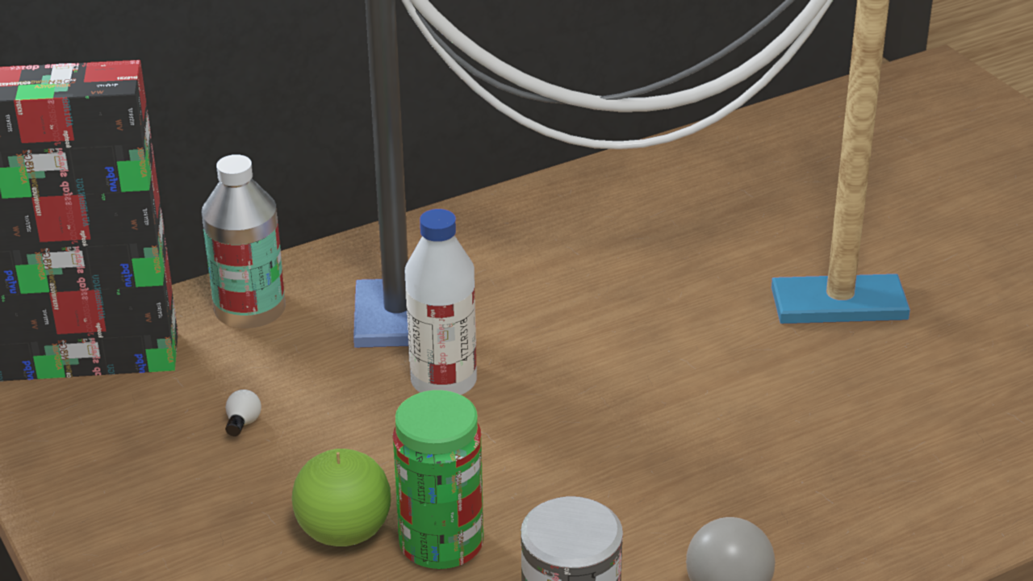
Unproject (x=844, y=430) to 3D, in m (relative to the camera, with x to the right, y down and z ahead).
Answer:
(0.281, 0.120, 1.667)

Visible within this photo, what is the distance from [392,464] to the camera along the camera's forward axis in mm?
1636

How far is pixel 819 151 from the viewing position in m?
2.029

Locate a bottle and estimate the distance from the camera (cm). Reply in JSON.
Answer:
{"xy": [441, 308], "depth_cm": 164.8}

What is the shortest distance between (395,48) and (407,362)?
0.966 ft

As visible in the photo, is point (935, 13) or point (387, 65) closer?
point (387, 65)

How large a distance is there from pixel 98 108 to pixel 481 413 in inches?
16.36

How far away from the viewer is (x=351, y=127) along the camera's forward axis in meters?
2.070

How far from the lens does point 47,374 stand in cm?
173.0

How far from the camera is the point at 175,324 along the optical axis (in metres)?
1.766

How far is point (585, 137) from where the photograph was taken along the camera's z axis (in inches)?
88.37

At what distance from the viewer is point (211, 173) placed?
2.011m

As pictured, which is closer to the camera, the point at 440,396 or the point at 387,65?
the point at 440,396

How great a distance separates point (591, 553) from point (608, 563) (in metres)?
0.016

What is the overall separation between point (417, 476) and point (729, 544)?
241 millimetres

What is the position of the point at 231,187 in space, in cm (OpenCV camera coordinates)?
(-25.3, -9.1, 172.4)

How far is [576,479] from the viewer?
1619 mm

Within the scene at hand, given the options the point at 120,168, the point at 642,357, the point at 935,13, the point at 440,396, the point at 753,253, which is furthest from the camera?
the point at 935,13

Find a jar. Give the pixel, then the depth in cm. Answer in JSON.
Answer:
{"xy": [438, 479], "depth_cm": 147.2}
